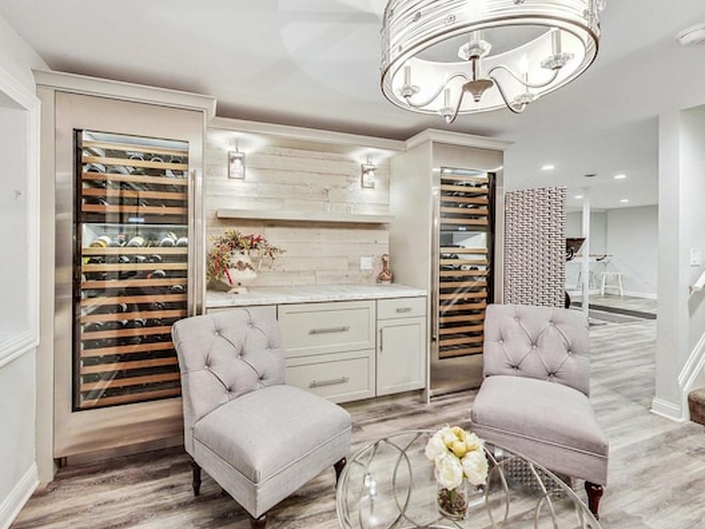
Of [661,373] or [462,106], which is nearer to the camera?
[462,106]

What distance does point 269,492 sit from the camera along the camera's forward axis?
1539 millimetres

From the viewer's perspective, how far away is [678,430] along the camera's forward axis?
2.75 m

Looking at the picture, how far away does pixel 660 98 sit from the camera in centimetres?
267

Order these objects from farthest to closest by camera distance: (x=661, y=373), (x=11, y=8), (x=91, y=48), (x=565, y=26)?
(x=661, y=373) → (x=91, y=48) → (x=11, y=8) → (x=565, y=26)

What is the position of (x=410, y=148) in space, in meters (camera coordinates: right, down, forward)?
(0.52, -1.04, 3.38)

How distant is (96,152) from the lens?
2180mm

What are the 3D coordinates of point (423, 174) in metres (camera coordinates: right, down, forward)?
(0.60, -0.77, 3.21)

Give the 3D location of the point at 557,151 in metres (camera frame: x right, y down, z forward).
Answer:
(2.24, -1.24, 4.18)

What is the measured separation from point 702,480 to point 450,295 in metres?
1.84

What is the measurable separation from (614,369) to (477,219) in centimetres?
241

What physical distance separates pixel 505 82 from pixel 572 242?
5.81 metres

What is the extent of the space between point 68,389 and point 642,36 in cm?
356

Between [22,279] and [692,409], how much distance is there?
4.48 metres

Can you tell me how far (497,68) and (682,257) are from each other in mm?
2423

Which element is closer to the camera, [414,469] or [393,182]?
[414,469]

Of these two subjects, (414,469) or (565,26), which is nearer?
(565,26)

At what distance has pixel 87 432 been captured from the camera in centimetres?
217

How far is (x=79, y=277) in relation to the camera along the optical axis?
2.14m

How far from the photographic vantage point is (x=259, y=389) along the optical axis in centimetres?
211

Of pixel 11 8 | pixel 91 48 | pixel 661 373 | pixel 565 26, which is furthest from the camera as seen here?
pixel 661 373

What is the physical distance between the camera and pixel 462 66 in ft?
5.85

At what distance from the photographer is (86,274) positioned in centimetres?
217
